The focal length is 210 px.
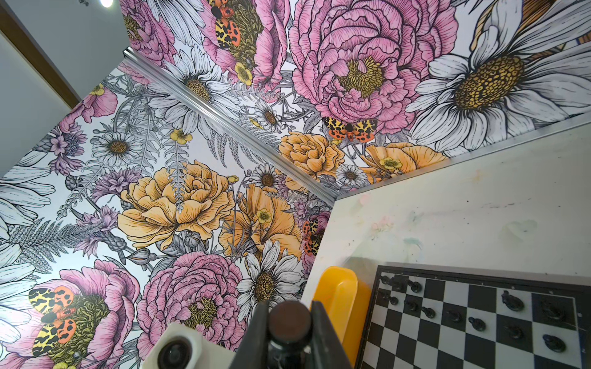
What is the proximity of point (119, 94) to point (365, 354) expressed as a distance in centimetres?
101.9

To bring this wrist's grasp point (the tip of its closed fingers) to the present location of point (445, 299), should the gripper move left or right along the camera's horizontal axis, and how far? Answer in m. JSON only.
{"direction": "right", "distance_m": 0.275}

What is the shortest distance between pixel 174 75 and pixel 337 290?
2.928 feet

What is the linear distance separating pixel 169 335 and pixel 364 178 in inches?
29.52

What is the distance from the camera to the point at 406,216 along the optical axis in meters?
0.555

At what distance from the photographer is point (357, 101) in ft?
1.734

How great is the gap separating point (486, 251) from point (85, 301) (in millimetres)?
972

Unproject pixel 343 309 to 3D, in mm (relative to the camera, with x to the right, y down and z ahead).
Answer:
(148, 293, 568)

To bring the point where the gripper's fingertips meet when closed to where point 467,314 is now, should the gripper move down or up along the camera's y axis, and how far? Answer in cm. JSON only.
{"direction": "down", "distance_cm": 12.5}

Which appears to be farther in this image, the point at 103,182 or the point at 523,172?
the point at 103,182

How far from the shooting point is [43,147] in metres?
0.607

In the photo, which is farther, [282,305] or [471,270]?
[471,270]

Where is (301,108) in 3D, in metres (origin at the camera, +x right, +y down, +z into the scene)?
(0.035, -0.248, 0.630)

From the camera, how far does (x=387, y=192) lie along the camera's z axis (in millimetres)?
663

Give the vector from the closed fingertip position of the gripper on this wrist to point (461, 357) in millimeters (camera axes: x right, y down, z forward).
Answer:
(259, 175, 214)

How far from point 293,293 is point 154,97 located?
2.868 ft

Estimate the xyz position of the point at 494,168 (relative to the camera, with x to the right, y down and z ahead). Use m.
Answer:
(0.421, -0.052, 0.425)

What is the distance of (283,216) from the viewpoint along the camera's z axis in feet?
2.886

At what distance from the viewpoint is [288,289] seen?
2.730 feet

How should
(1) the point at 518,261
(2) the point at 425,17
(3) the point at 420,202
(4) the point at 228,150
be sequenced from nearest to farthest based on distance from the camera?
(1) the point at 518,261
(2) the point at 425,17
(3) the point at 420,202
(4) the point at 228,150

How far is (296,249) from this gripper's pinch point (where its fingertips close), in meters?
0.801

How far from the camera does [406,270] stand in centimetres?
45.2

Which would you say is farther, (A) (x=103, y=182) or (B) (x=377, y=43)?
(A) (x=103, y=182)

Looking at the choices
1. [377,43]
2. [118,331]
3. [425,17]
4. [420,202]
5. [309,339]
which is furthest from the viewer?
[118,331]

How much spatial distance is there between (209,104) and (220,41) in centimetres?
28.2

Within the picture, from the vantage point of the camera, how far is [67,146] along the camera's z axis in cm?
63.1

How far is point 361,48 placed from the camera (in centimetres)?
42.6
